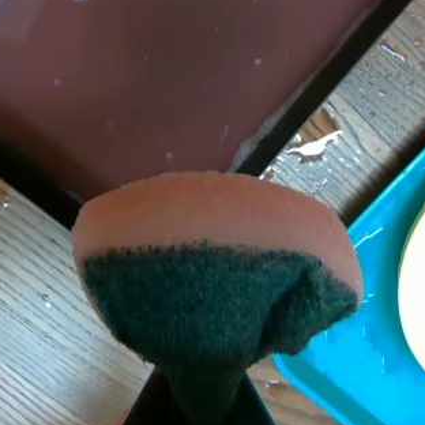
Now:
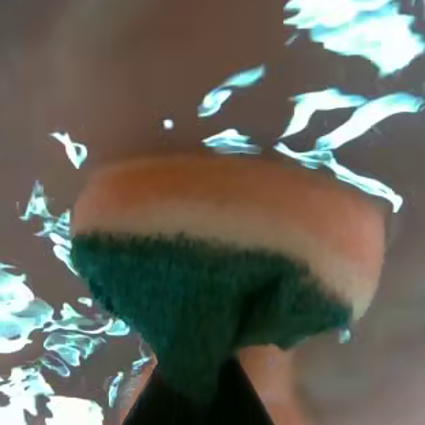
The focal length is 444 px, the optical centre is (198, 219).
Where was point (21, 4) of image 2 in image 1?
out of view
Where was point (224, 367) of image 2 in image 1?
on the gripper
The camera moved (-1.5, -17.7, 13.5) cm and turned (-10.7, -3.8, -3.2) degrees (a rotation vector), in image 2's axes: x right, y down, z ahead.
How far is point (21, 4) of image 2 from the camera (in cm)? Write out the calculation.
Same point in image 1: out of view, so can't triangulate
Estimated depth ≈ 7.1 cm
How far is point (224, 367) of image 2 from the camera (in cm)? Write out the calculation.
Same point in image 1: it moves with the camera, so can't triangulate
Estimated depth ≈ 8.3 cm
